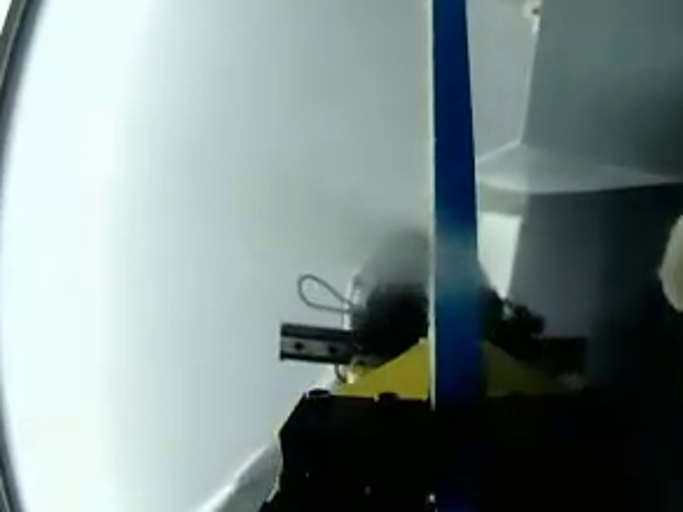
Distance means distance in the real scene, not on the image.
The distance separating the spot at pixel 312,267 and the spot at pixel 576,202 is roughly 1.2 metres.
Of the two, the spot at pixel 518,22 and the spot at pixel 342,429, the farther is the spot at pixel 518,22.
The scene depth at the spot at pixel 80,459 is 1.8 metres.
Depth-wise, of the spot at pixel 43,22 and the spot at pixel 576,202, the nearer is the spot at pixel 576,202.
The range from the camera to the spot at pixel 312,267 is 1.6 metres.
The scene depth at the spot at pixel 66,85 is 1.6 metres.
